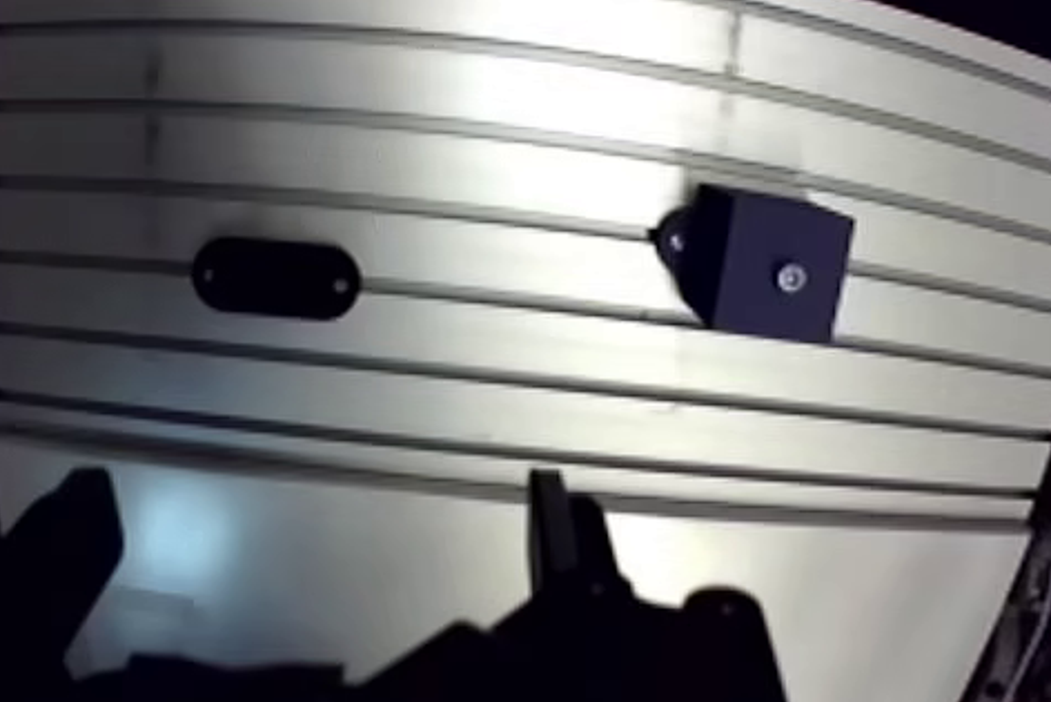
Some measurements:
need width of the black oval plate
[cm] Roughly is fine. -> 4
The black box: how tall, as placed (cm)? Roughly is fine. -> 8
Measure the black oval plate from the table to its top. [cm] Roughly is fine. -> 2
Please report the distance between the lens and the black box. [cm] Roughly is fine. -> 44
